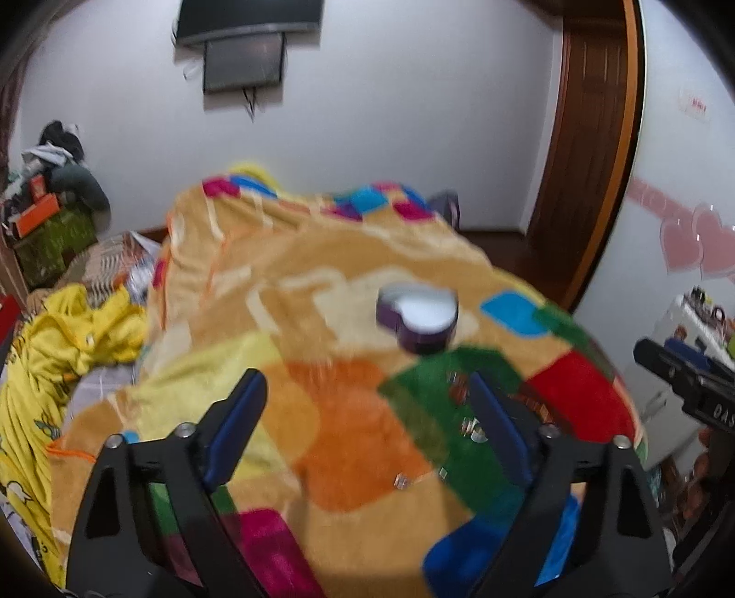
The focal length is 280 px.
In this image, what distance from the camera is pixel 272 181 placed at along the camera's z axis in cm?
138.3

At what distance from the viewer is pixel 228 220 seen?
0.579 meters

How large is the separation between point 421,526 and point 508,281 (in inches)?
15.42

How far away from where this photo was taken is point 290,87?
1.099 m

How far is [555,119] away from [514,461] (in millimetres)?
2382

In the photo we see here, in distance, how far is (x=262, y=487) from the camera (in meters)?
0.159

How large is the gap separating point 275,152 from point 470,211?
1.379 meters

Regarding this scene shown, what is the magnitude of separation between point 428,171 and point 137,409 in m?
1.785

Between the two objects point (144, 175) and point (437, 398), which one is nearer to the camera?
point (437, 398)

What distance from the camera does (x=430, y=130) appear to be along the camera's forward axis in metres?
1.449

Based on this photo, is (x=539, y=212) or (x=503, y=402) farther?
(x=539, y=212)

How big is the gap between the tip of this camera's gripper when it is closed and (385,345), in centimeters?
17.9

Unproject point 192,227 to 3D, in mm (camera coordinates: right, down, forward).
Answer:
(-413, -163, 558)

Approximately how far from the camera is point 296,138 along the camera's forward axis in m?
1.285

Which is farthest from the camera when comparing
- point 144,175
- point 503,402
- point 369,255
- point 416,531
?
point 144,175

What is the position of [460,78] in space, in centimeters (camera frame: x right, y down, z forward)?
(55.2, -131.0, 126.0)

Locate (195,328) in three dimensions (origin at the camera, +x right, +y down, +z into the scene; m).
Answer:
(-0.231, 0.042, 0.324)

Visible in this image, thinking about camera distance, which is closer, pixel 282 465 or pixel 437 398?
pixel 282 465

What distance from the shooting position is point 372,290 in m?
0.394

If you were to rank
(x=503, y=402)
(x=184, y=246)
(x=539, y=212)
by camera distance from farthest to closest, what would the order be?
(x=539, y=212)
(x=184, y=246)
(x=503, y=402)

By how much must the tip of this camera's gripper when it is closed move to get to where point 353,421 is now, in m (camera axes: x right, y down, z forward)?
(-0.011, 0.059, 0.069)

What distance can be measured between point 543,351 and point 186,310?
56.0 cm

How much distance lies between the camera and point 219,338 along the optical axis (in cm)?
29.4

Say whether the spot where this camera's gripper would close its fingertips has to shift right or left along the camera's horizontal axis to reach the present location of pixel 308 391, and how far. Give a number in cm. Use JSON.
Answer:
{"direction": "left", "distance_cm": 4.9}

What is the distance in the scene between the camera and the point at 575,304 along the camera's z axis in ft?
3.622

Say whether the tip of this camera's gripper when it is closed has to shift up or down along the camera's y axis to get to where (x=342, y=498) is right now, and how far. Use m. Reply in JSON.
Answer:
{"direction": "down", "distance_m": 0.102}

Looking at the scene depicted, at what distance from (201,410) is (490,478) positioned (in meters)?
0.250
